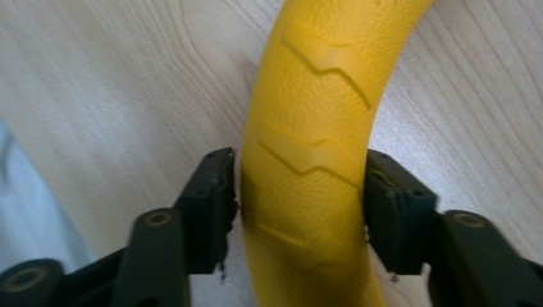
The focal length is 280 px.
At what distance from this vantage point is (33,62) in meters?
0.122

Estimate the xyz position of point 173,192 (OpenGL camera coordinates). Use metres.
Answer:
(-0.043, -0.017, -0.123)

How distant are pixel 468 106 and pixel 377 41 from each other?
0.070 meters

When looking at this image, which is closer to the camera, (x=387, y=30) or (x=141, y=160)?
(x=387, y=30)

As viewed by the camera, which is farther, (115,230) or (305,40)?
(115,230)

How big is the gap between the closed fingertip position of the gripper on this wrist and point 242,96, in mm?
38

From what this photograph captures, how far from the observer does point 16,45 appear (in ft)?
0.400

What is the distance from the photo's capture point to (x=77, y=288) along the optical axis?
0.187ft

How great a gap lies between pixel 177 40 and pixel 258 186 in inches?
3.17

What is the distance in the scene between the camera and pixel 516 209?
11.4cm

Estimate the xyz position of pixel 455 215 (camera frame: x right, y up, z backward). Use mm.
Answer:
(44, -15, -66)

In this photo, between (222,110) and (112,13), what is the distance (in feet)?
0.211

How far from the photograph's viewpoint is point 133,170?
123 mm

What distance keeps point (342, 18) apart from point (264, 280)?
7.3cm

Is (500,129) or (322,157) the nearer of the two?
(322,157)

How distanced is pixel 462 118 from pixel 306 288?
94 mm

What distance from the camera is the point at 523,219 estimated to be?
114mm

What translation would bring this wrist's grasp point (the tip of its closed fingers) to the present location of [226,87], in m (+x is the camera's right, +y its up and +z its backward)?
(-0.028, 0.035, -0.007)

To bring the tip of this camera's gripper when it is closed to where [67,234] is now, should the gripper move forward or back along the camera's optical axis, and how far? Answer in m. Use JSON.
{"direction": "forward", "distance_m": 0.057}

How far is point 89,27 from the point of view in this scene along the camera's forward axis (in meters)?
0.121

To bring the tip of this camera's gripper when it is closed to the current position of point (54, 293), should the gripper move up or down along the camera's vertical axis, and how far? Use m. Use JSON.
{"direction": "down", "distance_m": 0.019}

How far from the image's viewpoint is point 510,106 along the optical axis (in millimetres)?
112

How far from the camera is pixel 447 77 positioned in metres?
0.113

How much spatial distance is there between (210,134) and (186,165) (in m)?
0.017

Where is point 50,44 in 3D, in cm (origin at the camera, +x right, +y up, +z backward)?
(-9.7, 4.8, -12.2)
